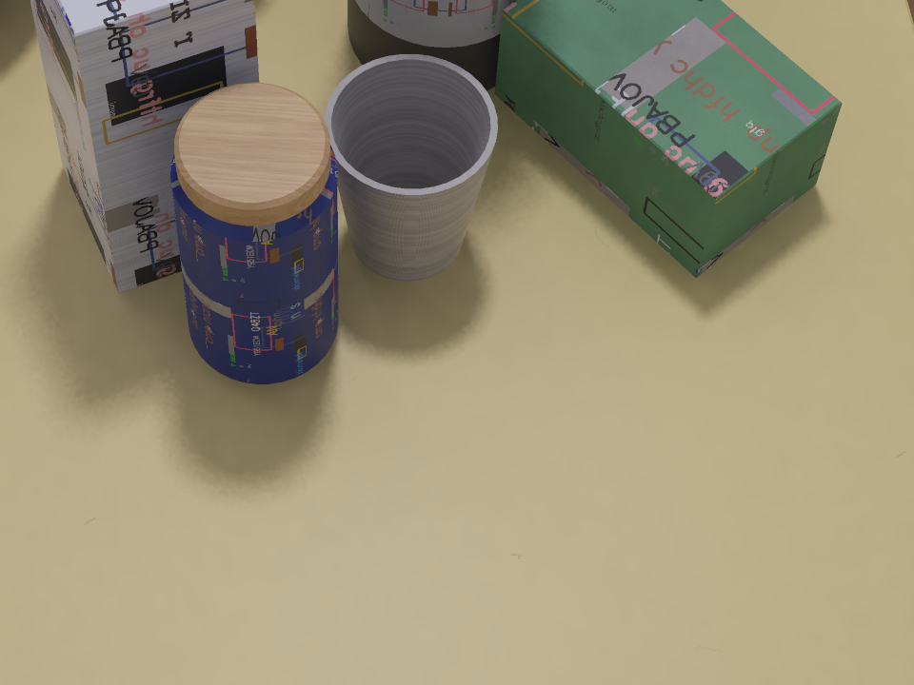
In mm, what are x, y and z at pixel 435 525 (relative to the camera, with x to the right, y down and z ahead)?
(-9, 77, 923)

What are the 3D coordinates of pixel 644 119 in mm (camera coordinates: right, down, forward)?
(81, -97, 954)

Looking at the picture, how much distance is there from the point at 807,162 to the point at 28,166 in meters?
0.353

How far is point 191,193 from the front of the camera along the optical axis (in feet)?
2.769

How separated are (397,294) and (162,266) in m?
0.104

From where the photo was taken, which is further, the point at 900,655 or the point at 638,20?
the point at 638,20

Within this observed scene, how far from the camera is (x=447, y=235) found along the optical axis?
952 millimetres

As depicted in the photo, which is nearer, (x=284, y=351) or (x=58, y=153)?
(x=284, y=351)

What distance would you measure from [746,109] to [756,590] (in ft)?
0.685

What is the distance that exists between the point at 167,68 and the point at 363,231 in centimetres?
13.4

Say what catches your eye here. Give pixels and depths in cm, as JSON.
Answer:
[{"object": "box", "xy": [668, 113], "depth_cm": 95.6}]

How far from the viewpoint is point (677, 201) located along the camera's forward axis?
0.962m

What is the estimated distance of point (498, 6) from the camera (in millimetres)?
986

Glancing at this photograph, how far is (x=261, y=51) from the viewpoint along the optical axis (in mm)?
1045

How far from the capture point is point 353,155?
3.169 feet

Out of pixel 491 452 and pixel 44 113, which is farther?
pixel 44 113

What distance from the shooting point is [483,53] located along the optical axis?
1012 millimetres

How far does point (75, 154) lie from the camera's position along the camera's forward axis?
94.2cm
